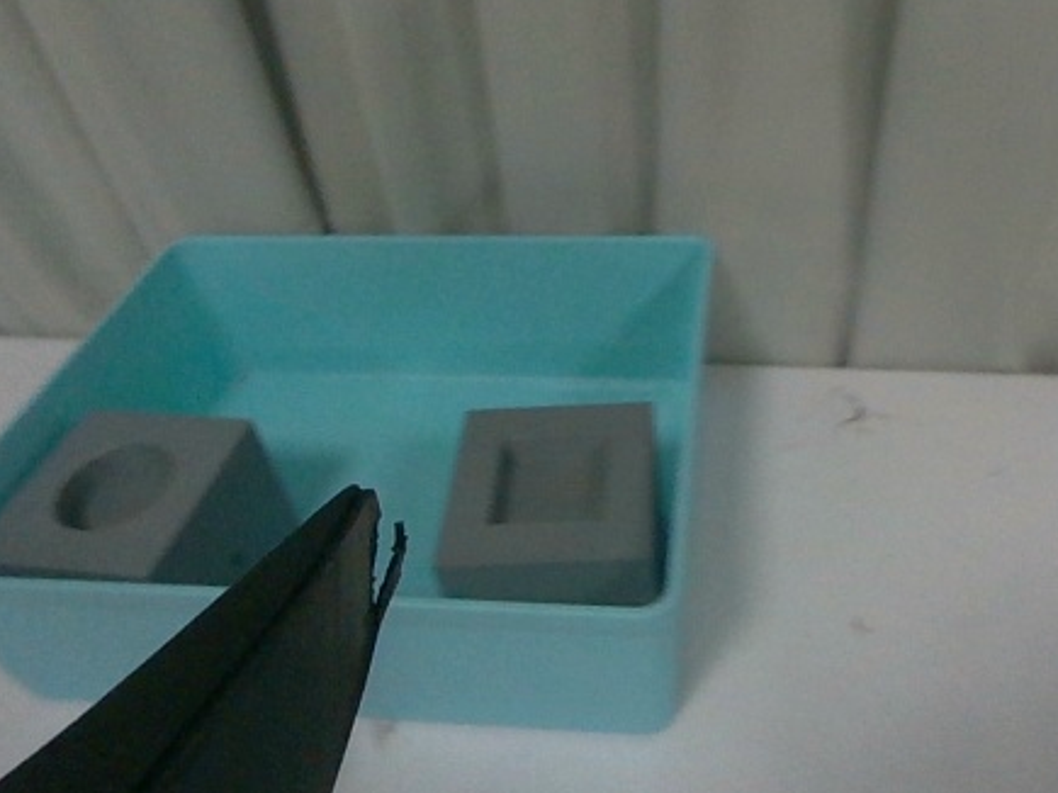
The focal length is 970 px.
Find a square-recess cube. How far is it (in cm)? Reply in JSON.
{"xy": [550, 507], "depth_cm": 42.1}
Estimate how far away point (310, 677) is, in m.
0.08
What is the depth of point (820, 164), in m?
0.49
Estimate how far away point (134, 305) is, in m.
0.52
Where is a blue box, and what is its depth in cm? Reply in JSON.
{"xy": [227, 327], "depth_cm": 59.0}
